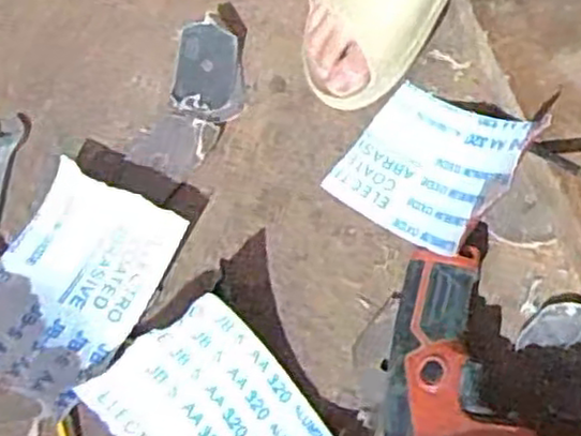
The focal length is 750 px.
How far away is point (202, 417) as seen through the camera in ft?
1.644

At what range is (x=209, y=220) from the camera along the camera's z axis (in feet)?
1.798

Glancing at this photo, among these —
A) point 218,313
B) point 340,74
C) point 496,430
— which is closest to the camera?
point 496,430

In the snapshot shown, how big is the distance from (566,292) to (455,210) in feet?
0.315

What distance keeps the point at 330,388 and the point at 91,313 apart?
0.167 metres

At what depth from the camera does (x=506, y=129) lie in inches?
19.47

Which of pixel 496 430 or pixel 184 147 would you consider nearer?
pixel 496 430

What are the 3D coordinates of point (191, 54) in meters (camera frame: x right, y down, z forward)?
(-0.075, -0.126, 0.582)

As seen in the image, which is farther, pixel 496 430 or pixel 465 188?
pixel 465 188

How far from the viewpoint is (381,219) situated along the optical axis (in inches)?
20.59

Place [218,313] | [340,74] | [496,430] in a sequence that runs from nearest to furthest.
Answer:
[496,430] → [218,313] → [340,74]

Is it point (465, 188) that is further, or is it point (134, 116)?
point (134, 116)

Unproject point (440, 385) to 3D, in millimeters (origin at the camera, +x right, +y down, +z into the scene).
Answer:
(91, 100, 455)

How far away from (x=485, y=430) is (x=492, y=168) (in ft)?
0.540

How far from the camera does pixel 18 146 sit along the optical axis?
0.583 meters

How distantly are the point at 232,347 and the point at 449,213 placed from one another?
16.6 cm

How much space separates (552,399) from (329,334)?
15.3cm

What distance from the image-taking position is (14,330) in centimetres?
51.4

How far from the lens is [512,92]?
489 mm

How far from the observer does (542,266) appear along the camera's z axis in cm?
50.9

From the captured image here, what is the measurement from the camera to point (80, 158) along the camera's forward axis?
1.868 ft

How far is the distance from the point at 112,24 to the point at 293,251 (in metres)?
0.236

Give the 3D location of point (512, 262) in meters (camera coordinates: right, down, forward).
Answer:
(0.156, 0.032, 0.517)
